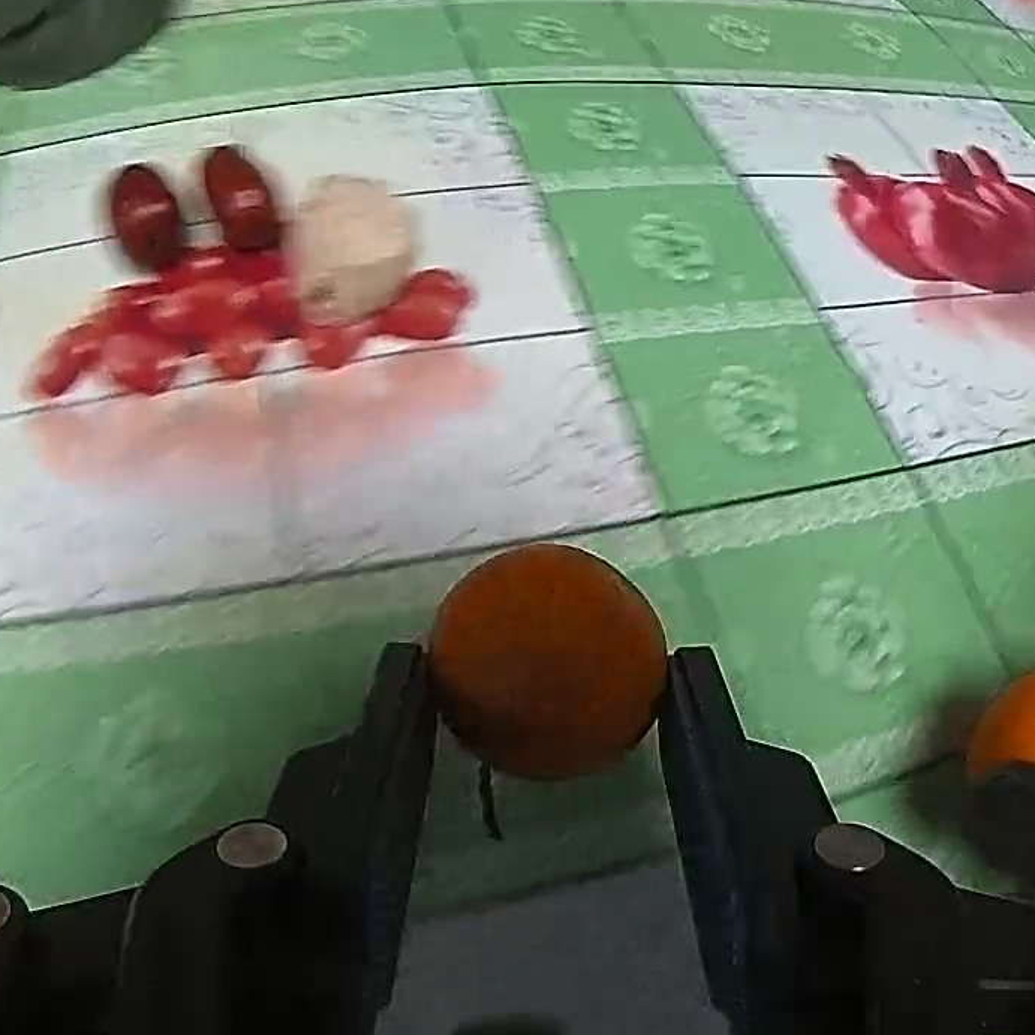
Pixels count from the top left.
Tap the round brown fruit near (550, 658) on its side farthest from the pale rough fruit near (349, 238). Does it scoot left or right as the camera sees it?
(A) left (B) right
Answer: A
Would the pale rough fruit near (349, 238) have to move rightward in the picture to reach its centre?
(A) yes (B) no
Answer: A
